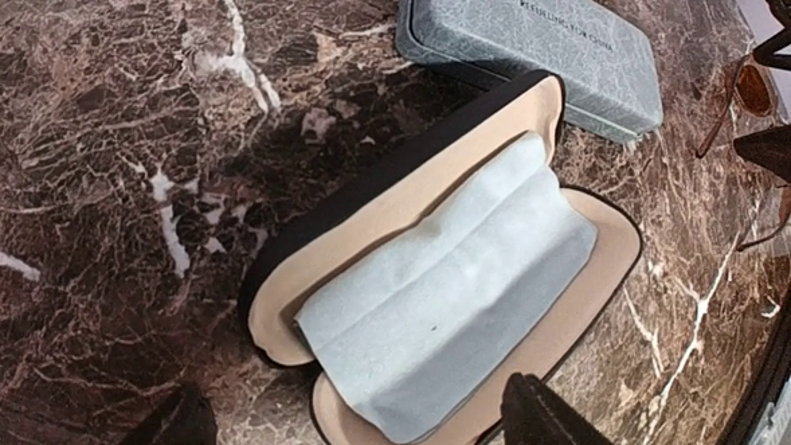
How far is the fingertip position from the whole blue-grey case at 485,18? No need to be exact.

Something like 6 inches.

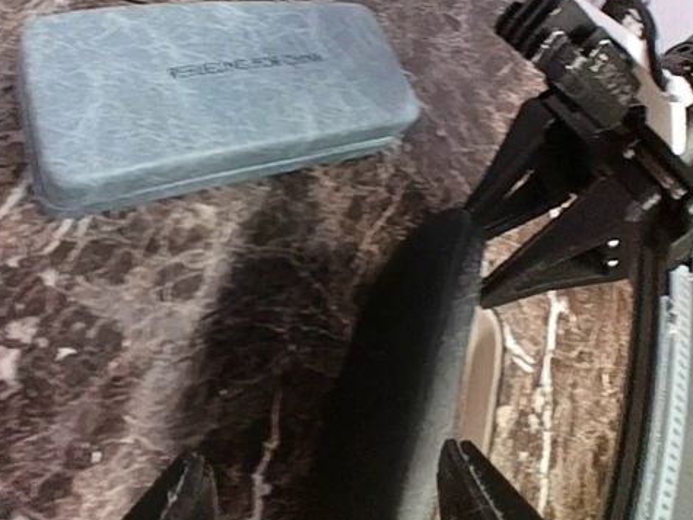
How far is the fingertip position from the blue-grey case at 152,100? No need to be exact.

Something like 5 inches.

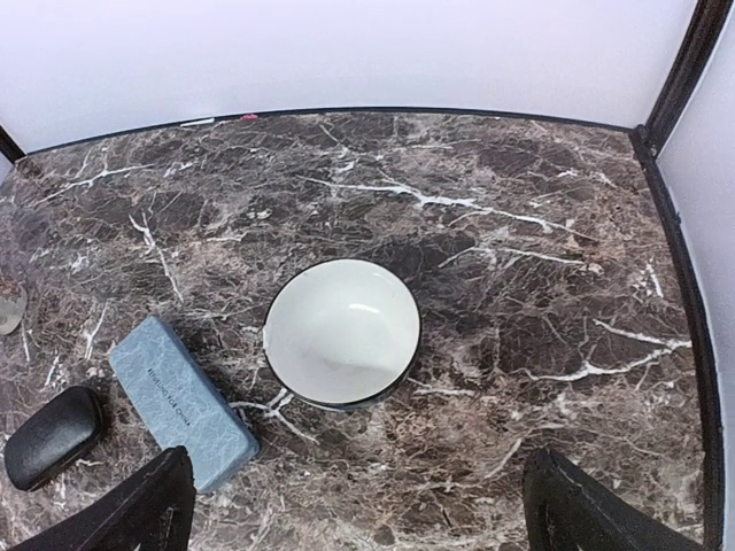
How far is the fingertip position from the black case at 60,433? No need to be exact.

Something like 14 inches.

